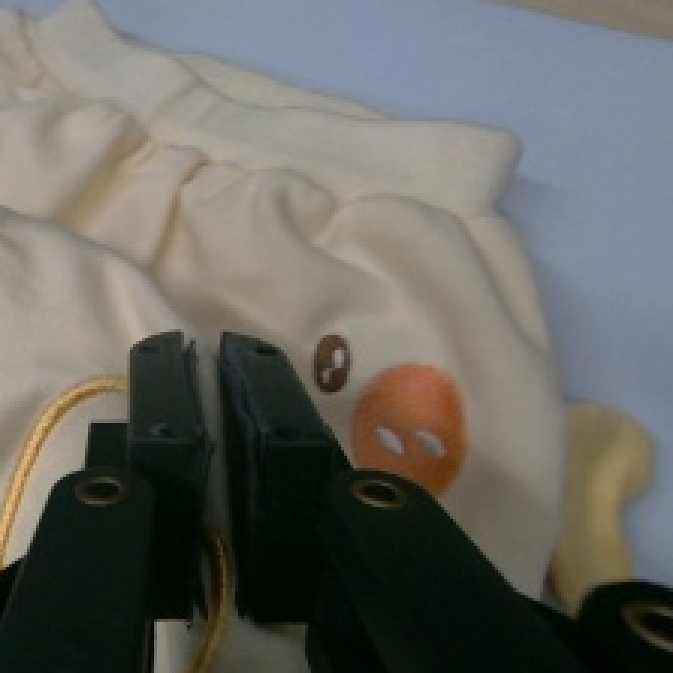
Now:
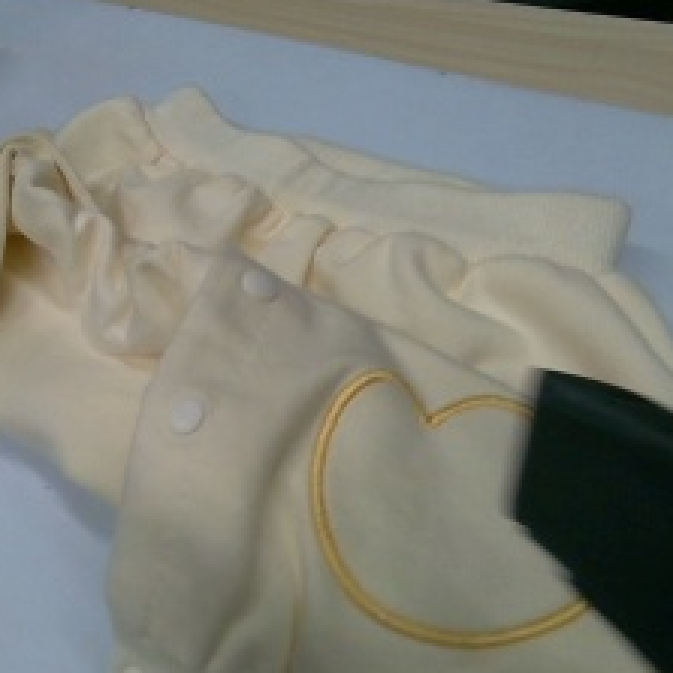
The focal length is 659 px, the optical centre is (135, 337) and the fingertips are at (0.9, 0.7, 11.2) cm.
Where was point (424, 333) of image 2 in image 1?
[274, 285]
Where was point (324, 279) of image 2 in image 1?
[186, 219]
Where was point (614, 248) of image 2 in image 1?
[495, 188]
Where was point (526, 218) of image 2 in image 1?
[406, 152]
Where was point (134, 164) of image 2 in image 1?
[9, 85]
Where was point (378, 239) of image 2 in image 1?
[246, 175]
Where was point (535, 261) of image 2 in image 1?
[406, 202]
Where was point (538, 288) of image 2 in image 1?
[405, 233]
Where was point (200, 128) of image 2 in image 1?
[85, 45]
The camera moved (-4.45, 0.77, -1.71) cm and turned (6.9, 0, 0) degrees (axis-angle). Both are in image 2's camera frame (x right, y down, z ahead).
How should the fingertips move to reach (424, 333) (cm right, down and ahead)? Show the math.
In image 1: (274, 285)
Lens distortion: small
With the camera's turn undone = (274, 285) rotated by (-6.9, 0, 0) degrees = (274, 364)
Shift in x = 274 − 424 = -150 px
Pixels from centre = 274 − 135 = 139 px
Depth = (focal length × move right − pixels from centre × move ahead) / shift = (659 × (-4.45) − 139 × (-1.71)) / (-150) = (-2932.55 − (-237.69)) / (-150) = -2694.86 / (-150) = 18.0 cm
Right of the camera = (x − centre x) × depth / focal length = (424 − 135) × 18.0 / 659 = 7.9 cm
Down from the camera = (y − centre y) × depth / focal length = (333 − 337) × 18.0 / 659 = -0.1 cm
Offset = (right, down, depth) − fingertips = (7.9, -0.1, 18.0) − (0.9, 0.7, 11.2) = (7.0, -0.8, 6.8) cm
Between the fingers? no
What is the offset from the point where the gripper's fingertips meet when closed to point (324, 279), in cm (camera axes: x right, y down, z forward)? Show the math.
In image 1: (186, 219)
Lens distortion: small
With the camera's turn undone = (186, 219) rotated by (-6.9, 0, 0) degrees = (185, 300)
Shift in x = 185 − 324 = -139 px
Pixels from centre = 185 − 135 = 50 px
Depth = (focal length × move right − pixels from centre × move ahead) / shift = (659 × (-4.45) − 50 × (-1.71)) / (-139) = (-2932.55 − (-85.5)) / (-139) = -2847.05 / (-139) = 20.5 cm
Right of the camera = (x − centre x) × depth / focal length = (324 − 135) × 20.5 / 659 = 5.9 cm
Down from the camera = (y − centre y) × depth / focal length = (279 − 337) × 20.5 / 659 = -1.8 cm
Offset = (right, down, depth) − fingertips = (5.9, -1.8, 20.5) − (0.9, 0.7, 11.2) = (5.0, -2.5, 9.3) cm
Between the fingers? no
